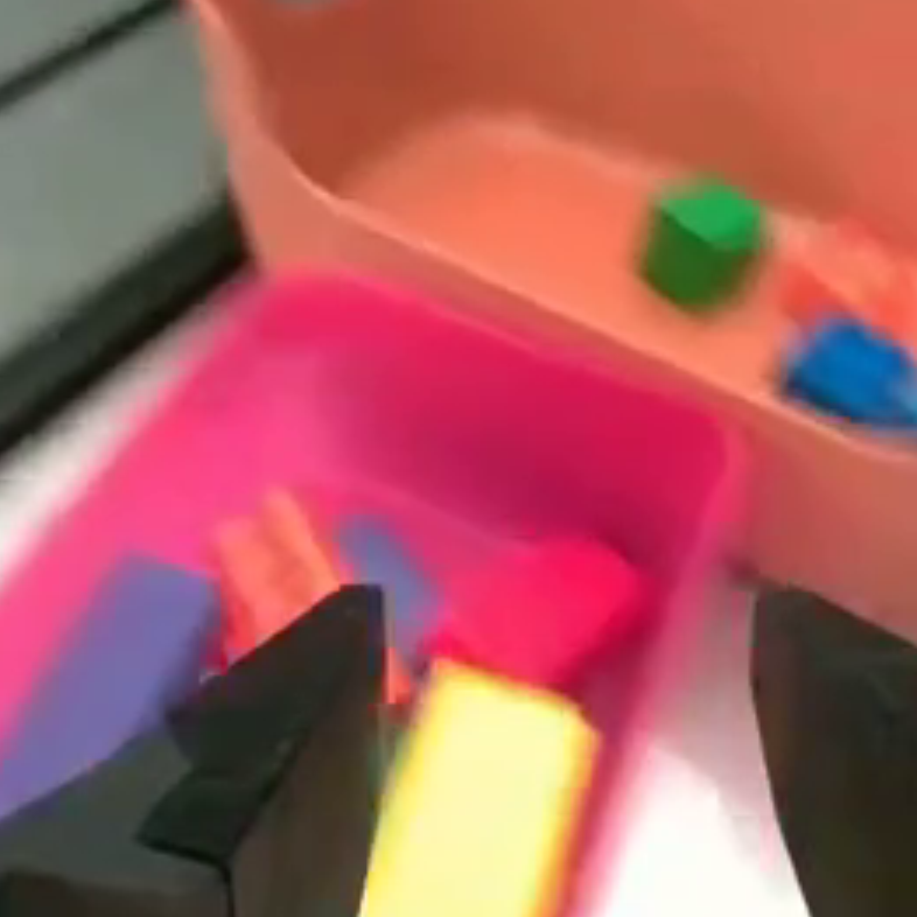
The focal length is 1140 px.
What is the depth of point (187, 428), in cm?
26.0
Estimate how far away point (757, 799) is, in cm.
26.8
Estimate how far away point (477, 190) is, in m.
0.405
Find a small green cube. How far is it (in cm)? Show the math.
Pixel: (708, 222)
Endpoints: (672, 298), (728, 185)
Span in the image = √((728 - 672)² + (298 - 185)²) = 126 px
Actual span ≈ 4.0 cm
Depth = focal length · actual span / span in the image = 1140 · 4.0 / 126 = 36.2 cm
